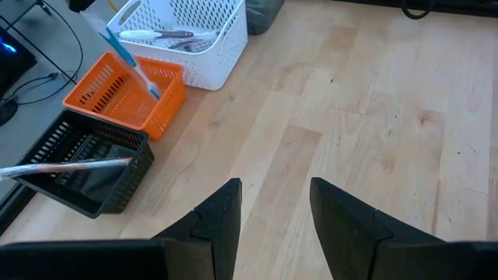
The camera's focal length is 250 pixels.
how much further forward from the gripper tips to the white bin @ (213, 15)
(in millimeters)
386

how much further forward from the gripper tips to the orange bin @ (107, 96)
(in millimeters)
317

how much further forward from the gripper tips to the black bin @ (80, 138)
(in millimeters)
257

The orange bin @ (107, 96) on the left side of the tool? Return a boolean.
True

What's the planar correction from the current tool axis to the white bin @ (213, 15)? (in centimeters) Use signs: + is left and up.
(7.6, 11.5)

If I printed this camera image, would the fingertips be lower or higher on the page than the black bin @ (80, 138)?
Lower

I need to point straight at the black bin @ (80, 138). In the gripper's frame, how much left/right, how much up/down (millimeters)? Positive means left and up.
(267, -67)

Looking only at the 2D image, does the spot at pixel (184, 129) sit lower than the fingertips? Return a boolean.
False

